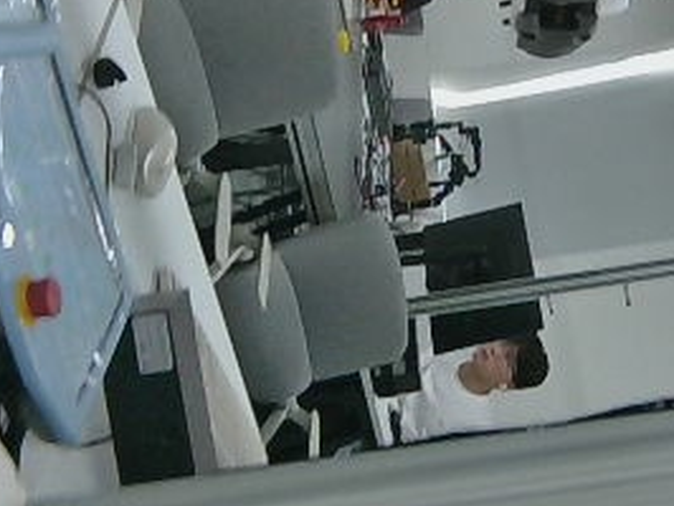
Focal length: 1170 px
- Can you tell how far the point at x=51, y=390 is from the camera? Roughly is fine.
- Roughly 0.85 m.
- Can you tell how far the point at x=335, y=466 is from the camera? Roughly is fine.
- Roughly 0.66 m.
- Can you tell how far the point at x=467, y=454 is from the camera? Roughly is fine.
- Roughly 0.63 m.
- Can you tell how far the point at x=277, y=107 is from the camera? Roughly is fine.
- Roughly 2.04 m.
